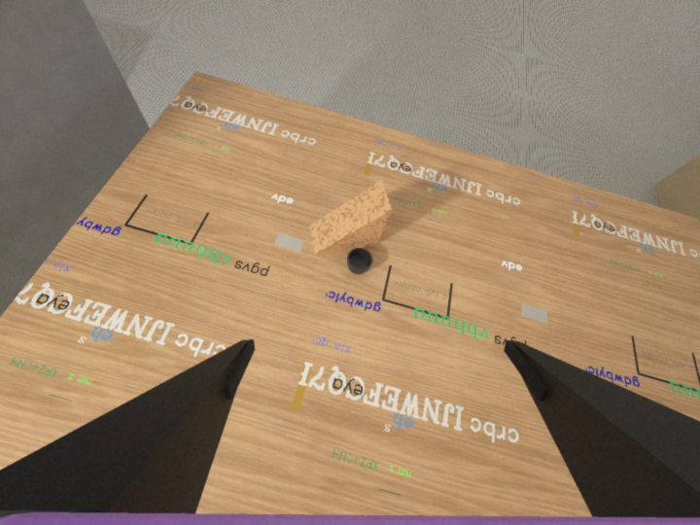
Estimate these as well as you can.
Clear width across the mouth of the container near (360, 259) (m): 0.029 meters
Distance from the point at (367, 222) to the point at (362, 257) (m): 0.058 meters
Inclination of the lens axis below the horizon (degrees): 63°
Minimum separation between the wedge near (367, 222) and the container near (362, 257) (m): 0.008 meters
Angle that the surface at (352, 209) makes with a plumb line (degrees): 46°
